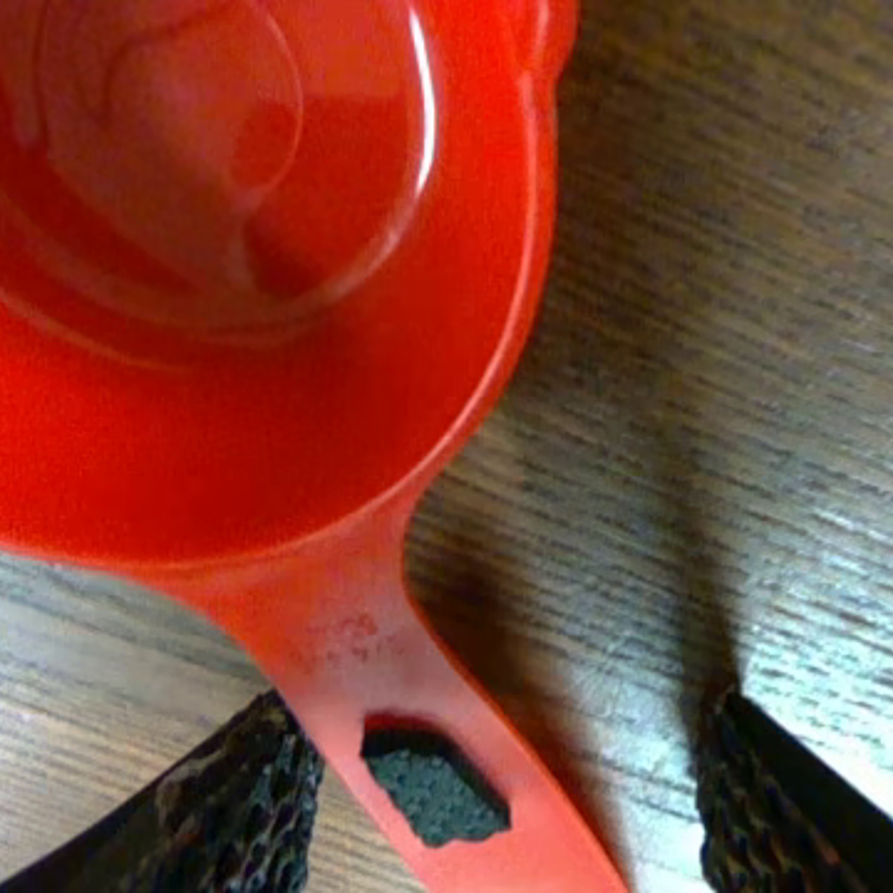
The lateral move that lines the hand up with the red scoop at (152, 249) is 32 mm to the left.
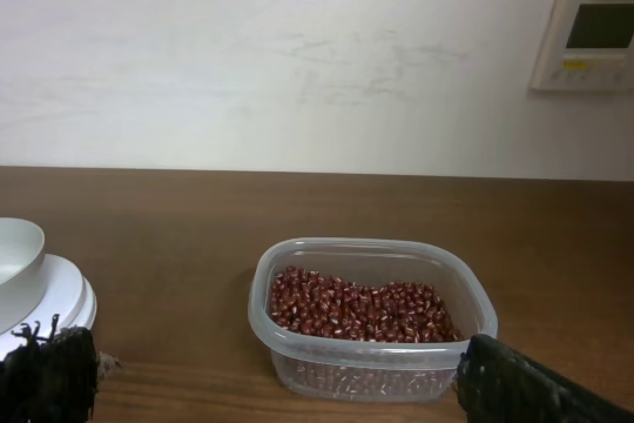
The lateral move that lines the hand up with the beans at (363, 311) is 58 mm to the right.
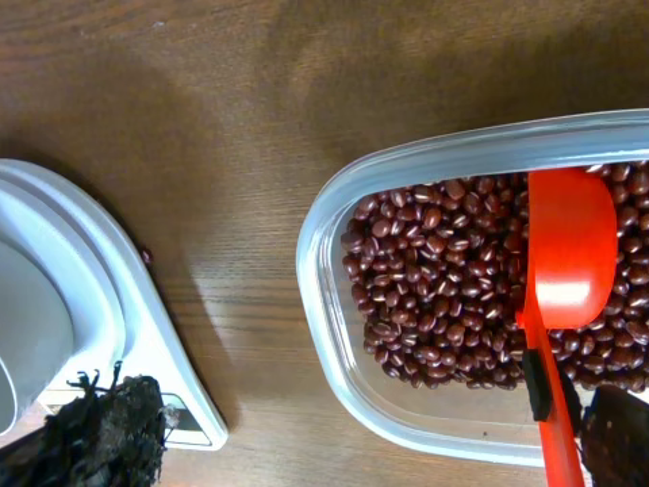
The lateral move that lines the hand up with the beans at (423, 283) is 16 mm to the right.
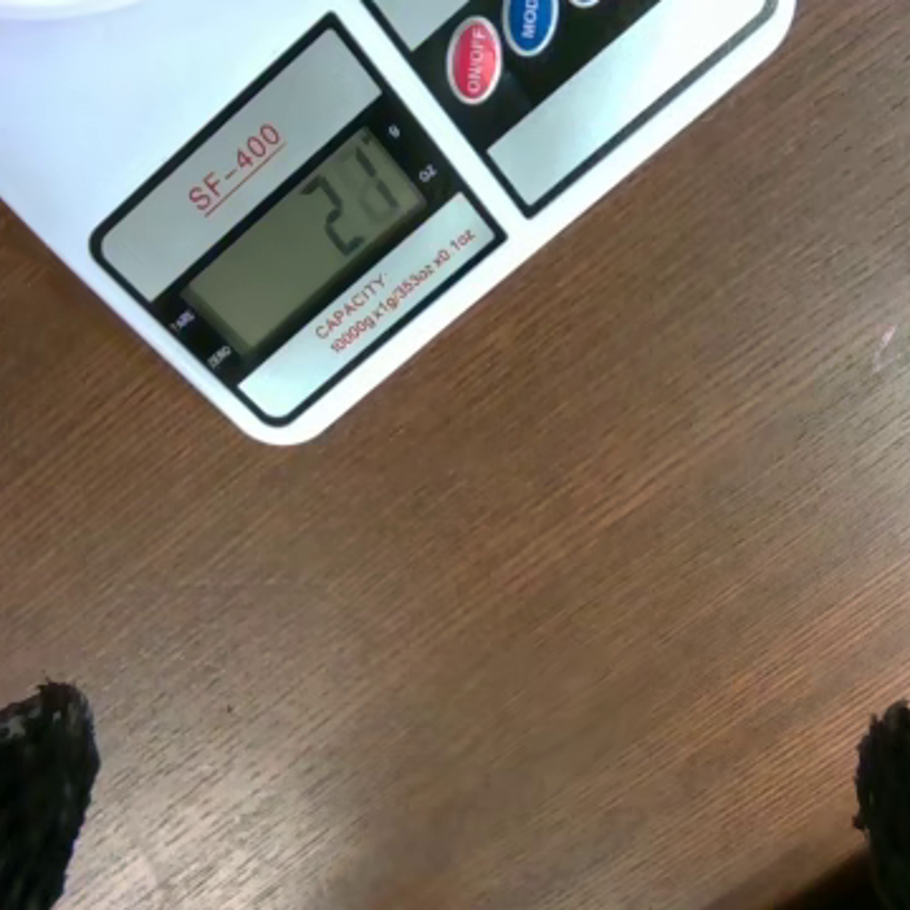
The lateral move that lines the hand up with the scale at (64, 178) is 84 mm to the left.
